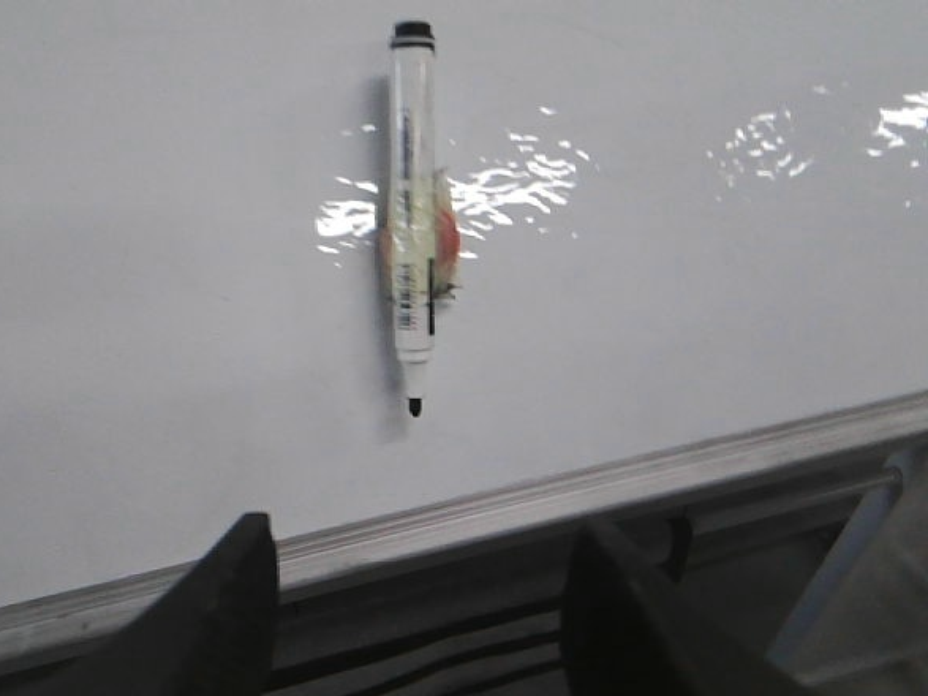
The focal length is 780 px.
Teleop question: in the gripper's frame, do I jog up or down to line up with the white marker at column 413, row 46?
Up.
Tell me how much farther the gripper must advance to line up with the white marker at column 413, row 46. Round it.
18 cm.
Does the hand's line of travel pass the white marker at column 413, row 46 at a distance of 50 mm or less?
No.
